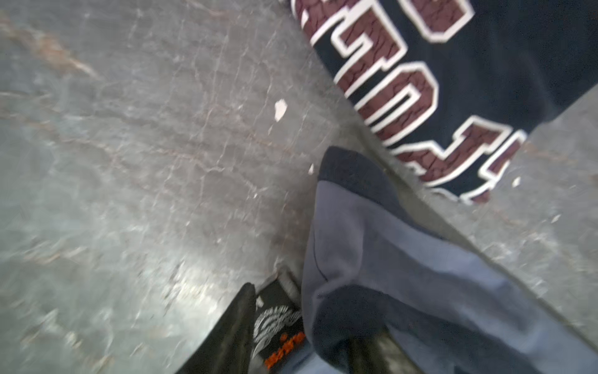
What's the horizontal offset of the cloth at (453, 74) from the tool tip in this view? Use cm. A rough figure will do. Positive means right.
+7
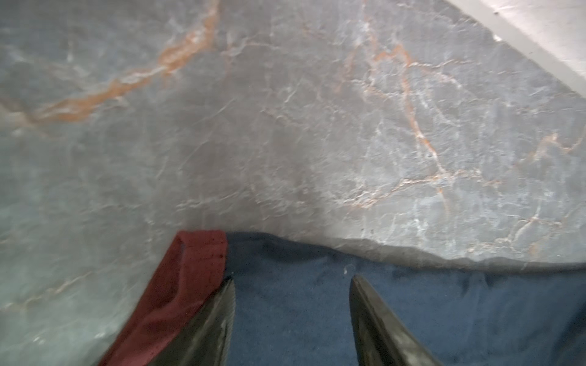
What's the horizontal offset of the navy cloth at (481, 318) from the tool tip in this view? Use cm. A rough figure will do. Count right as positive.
+15
